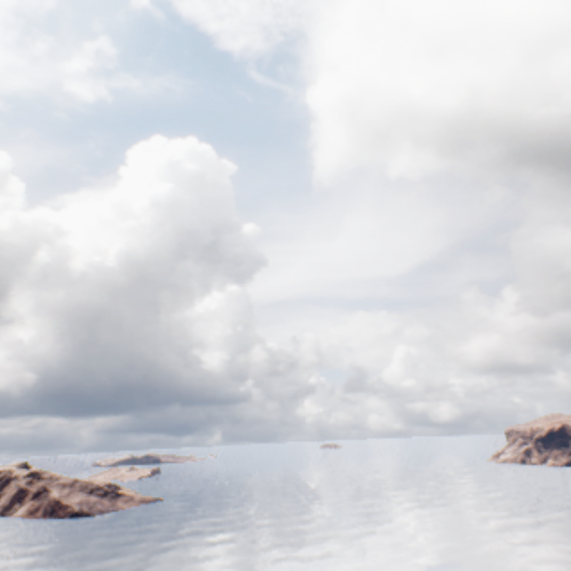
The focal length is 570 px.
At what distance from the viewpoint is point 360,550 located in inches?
3099

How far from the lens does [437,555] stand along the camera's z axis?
7301 cm

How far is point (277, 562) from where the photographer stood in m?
74.6

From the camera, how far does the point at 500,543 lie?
255 ft

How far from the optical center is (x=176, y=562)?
78.1m

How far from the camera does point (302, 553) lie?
78769 mm

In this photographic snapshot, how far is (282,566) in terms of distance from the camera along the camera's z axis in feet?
238

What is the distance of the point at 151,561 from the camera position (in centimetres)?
8006
